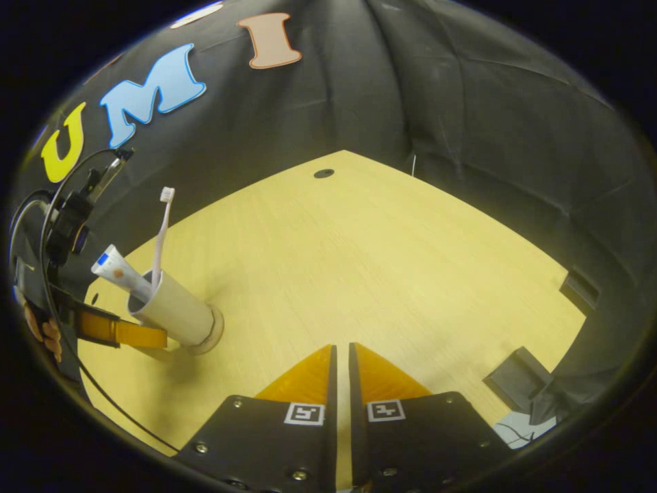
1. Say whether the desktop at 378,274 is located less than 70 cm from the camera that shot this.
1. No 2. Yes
2.
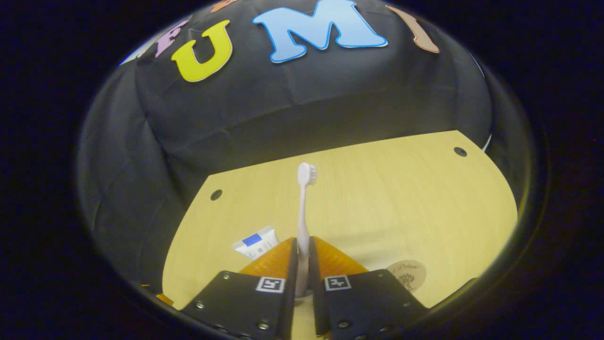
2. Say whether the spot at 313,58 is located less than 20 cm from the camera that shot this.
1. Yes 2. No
2.
